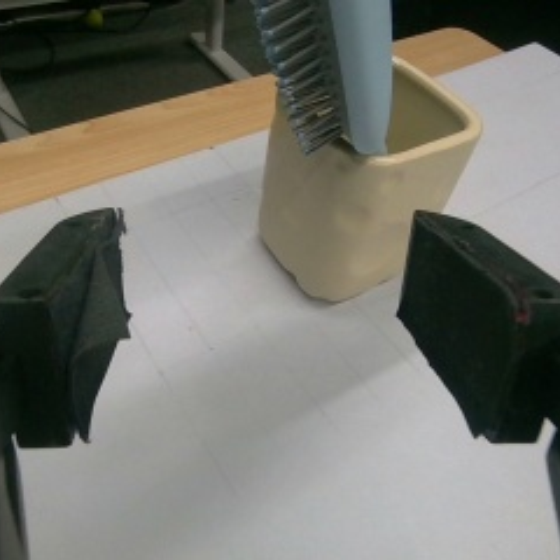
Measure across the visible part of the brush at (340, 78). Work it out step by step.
Real size ≈ 4.1 cm
Edge pixels: (278, 78), (390, 78)
Size in pixels = 390 - 278 = 112 px
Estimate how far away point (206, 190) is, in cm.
35.2
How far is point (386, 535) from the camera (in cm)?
22.3
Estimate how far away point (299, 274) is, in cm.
29.0
